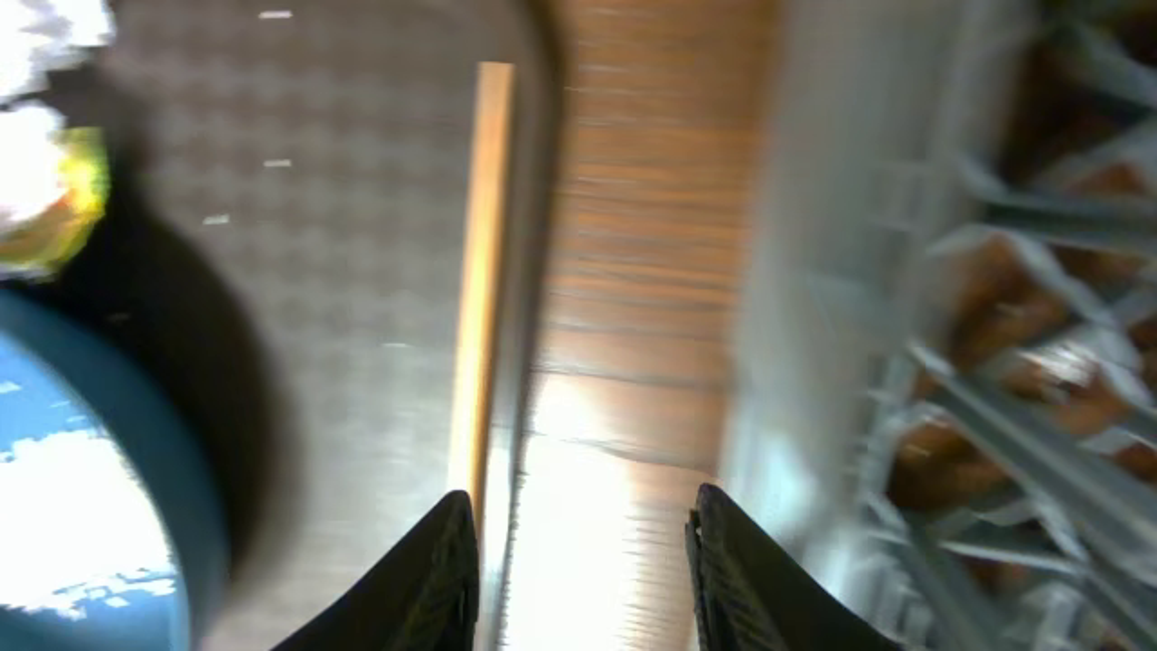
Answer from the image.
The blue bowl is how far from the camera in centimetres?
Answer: 24.6
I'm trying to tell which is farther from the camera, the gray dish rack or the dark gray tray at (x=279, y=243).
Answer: dark gray tray
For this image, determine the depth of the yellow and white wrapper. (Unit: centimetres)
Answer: 19.5
